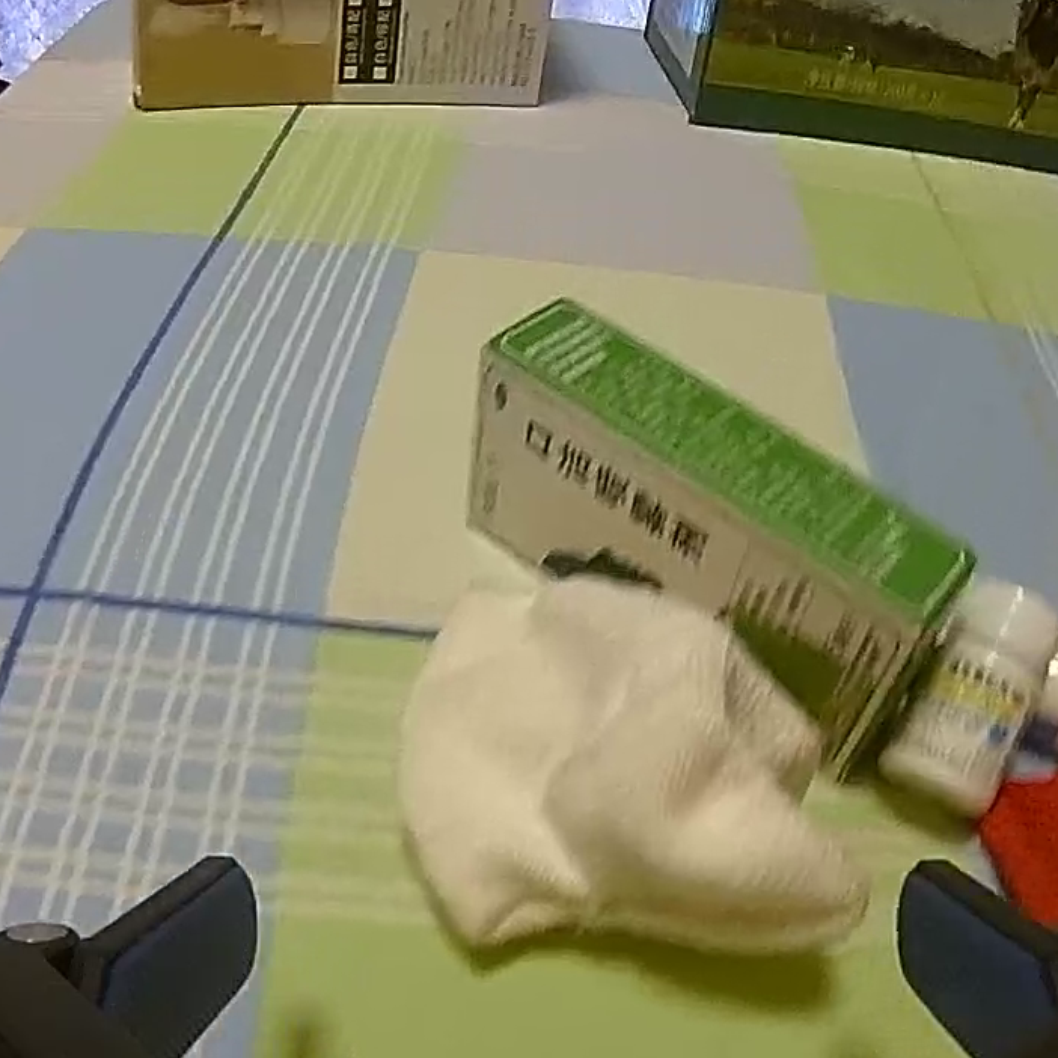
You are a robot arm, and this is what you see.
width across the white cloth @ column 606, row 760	7.8 centimeters
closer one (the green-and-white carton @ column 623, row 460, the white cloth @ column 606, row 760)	the white cloth
